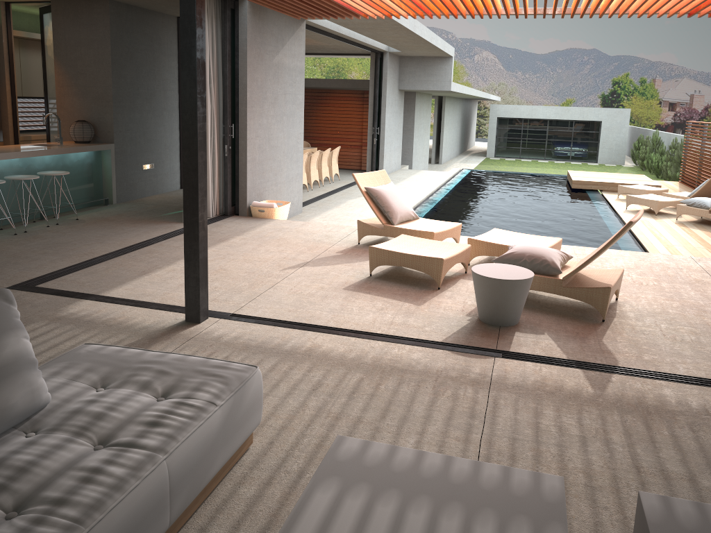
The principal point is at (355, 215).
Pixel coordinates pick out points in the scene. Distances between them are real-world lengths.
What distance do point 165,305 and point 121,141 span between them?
5213 millimetres

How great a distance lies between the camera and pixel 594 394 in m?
3.55

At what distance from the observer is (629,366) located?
13.1 feet

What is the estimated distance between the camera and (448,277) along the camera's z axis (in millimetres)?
5957

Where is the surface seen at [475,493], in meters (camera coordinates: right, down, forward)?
(0.43, 1.00, 2.21)

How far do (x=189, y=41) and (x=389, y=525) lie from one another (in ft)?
10.7

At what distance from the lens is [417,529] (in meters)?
2.01

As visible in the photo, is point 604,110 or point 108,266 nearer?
point 108,266

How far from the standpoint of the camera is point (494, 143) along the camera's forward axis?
106 feet

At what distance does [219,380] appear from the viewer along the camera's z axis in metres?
2.67

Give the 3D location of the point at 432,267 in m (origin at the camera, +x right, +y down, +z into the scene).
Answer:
(0.69, 0.47, 5.54)

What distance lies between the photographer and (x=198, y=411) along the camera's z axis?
2418mm

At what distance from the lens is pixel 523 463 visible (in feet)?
9.31

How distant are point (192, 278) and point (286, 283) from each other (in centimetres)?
130

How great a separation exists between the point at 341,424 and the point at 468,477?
973mm

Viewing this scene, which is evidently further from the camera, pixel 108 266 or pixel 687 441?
pixel 108 266

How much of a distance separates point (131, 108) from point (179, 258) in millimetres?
4080

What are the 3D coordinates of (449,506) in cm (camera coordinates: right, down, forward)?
(33, 101, 213)

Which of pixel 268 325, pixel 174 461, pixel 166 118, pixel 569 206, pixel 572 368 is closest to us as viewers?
pixel 174 461

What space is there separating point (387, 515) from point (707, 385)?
262cm

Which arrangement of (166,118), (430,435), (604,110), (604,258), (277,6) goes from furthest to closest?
1. (604,110)
2. (166,118)
3. (277,6)
4. (604,258)
5. (430,435)

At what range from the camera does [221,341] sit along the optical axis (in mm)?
4141
